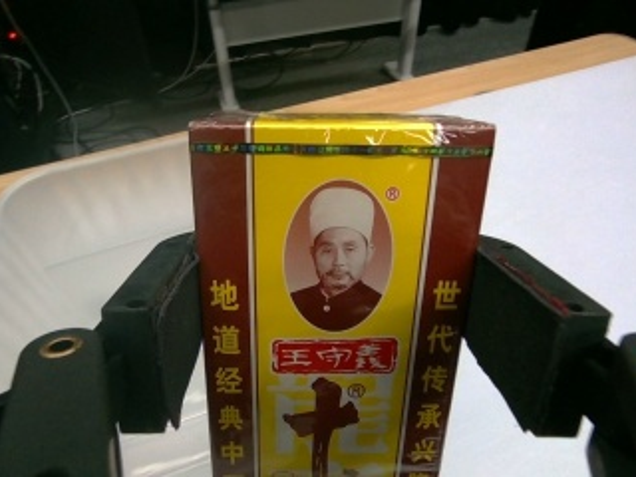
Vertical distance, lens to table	9.0 in
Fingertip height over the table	5.5 in
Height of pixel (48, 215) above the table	2.8 in
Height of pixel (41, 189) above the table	3.4 in
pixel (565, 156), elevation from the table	0.0 in
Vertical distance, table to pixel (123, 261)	2.1 in
